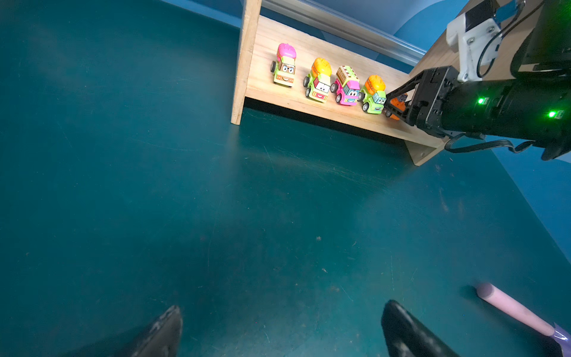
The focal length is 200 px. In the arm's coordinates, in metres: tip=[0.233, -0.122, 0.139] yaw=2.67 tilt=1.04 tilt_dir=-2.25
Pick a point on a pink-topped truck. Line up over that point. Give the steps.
Pink-topped truck: at (285, 65)
Spot straight below the gripper: (237, 319)
Error right in the image ≈ 0.021 m
Error up in the image ≈ 0.272 m
Image right, in the arm's axes = (cos(yaw), sin(yaw)) = (cos(2.67), sin(2.67)) = (-0.891, 0.454)
Image up, in the arm's axes = (-sin(yaw), cos(yaw)) = (-0.454, -0.891)
Move = error right × image right + error up × image up = 0.021 × (-0.891, 0.454) + 0.272 × (-0.454, -0.891) = (-0.142, -0.233) m
Target = tip + move = (0.233, -0.122) + (-0.142, -0.233) = (0.091, -0.355) m
Length of the move = √((-0.142)² + (-0.233)²) = 0.273 m
Lined up to begin with (within 0.02 m)? 0.273 ≥ 0.02, so no
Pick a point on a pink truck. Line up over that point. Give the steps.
Pink truck: at (346, 86)
Spot straight below the gripper: (237, 319)
Error right in the image ≈ 0.119 m
Error up in the image ≈ 0.276 m
Image right, in the arm's axes = (cos(yaw), sin(yaw)) = (cos(2.67), sin(2.67)) = (-0.891, 0.454)
Image up, in the arm's axes = (-sin(yaw), cos(yaw)) = (-0.454, -0.891)
Move = error right × image right + error up × image up = 0.119 × (-0.891, 0.454) + 0.276 × (-0.454, -0.891) = (-0.231, -0.192) m
Target = tip + move = (0.233, -0.122) + (-0.231, -0.192) = (0.002, -0.314) m
Length of the move = √((-0.231)² + (-0.192)²) = 0.300 m
Lined up to begin with (within 0.02 m)? 0.300 ≥ 0.02, so no
